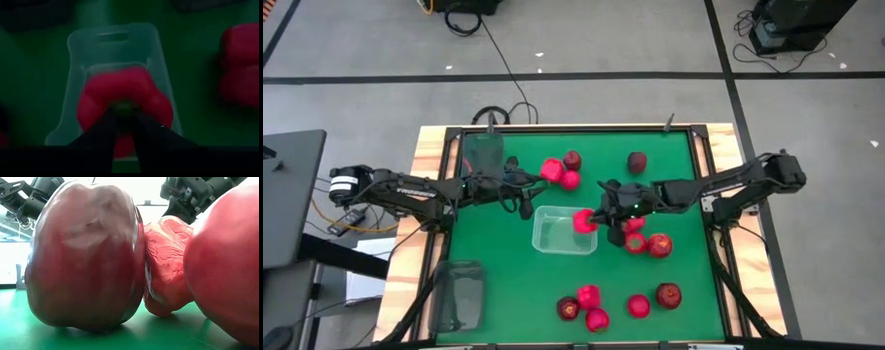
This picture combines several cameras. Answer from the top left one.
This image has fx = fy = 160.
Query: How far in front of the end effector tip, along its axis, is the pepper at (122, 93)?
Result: approx. 0.7 centimeters
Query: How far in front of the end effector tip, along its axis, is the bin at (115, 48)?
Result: approx. 19.1 centimeters
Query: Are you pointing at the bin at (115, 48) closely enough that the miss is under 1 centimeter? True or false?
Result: false
